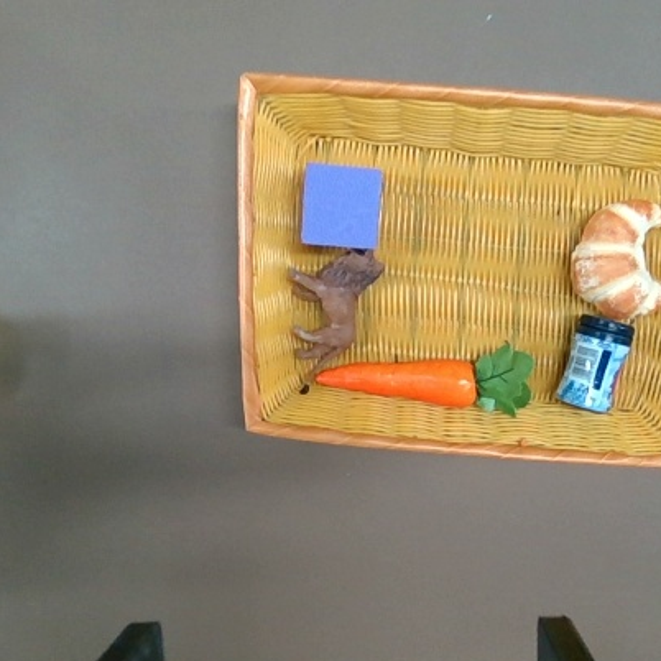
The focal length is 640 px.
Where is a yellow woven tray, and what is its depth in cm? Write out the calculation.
Pixel: (495, 173)
Endpoints: (468, 452), (495, 91)
Size in the image = √((495 − 468)² + (452 − 91)²) = 362 px
Real size ≈ 28.3 cm
Depth = focal length × real size ÷ size in the image = 640 × 28.3 ÷ 362 = 50.0 cm
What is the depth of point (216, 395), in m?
0.59
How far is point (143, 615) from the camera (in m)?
0.64
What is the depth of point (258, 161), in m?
0.49
